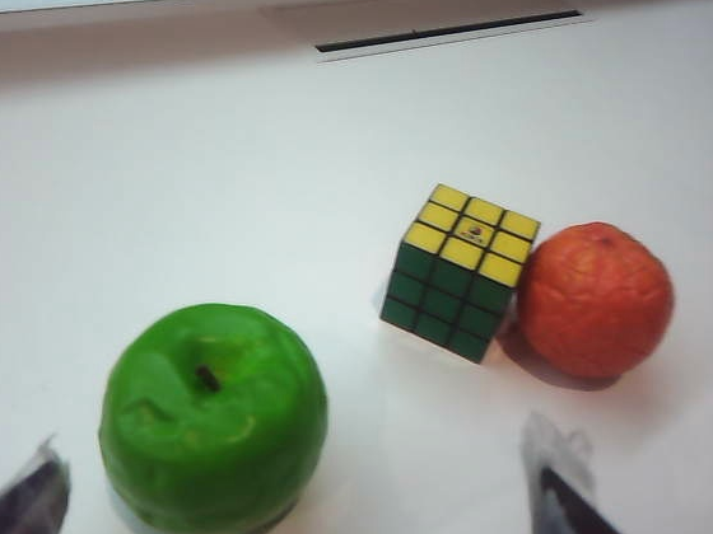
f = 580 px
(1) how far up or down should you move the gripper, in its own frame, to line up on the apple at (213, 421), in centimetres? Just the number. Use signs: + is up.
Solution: -5.3
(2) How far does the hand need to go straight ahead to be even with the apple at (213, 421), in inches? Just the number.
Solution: 2.6
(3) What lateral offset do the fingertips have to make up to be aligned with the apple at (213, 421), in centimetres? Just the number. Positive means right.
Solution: -3.3
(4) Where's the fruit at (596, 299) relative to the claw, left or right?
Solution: right
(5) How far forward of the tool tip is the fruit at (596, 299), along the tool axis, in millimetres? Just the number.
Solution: 152
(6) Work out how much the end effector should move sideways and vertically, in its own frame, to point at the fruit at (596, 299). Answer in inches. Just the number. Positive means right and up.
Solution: 4.6, -2.5
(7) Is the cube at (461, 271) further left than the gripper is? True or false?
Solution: false
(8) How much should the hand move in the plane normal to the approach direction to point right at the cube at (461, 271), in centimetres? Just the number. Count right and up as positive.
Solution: 6.0, -5.7
